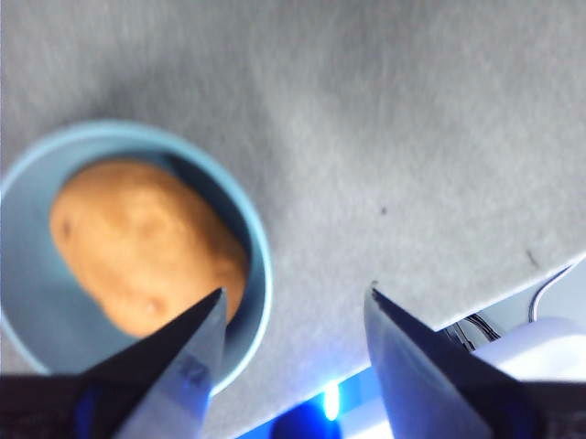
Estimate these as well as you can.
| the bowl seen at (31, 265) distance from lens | 19.3 centimeters |
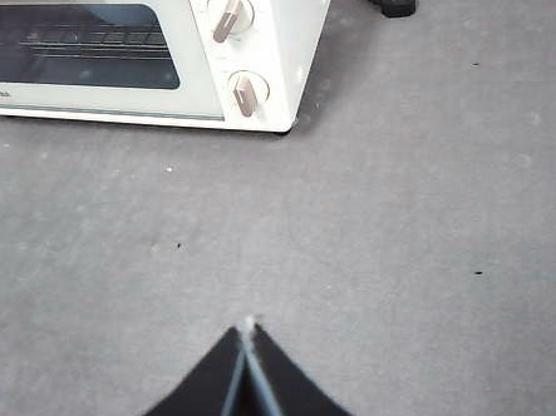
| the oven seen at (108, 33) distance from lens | 48.6 centimeters |
